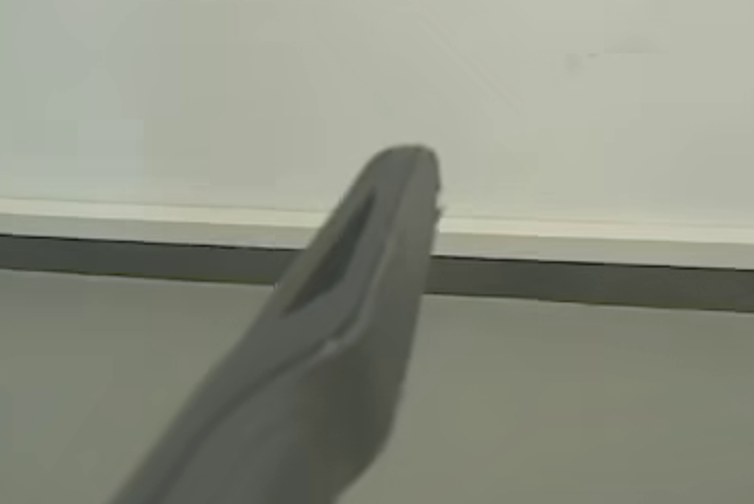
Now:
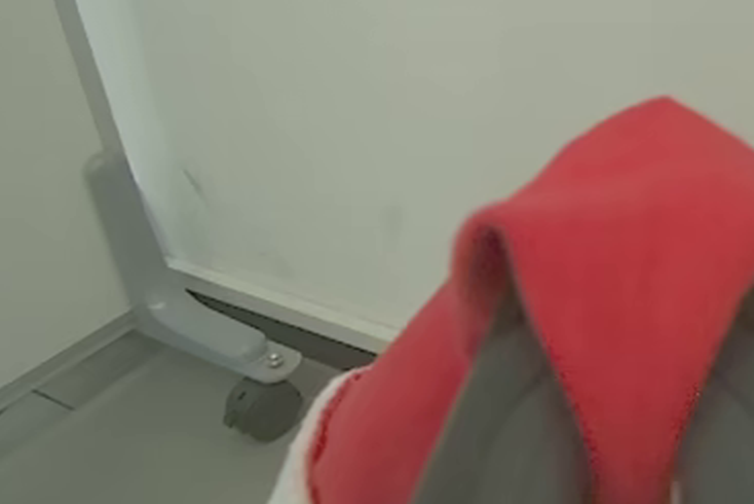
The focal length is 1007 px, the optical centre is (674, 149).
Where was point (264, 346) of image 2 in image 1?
out of view
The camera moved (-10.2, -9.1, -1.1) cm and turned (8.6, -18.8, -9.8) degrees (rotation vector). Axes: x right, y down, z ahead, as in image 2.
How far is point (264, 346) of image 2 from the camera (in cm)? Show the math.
Same point in image 1: out of view, so can't triangulate
Depth ≈ 90.9 cm
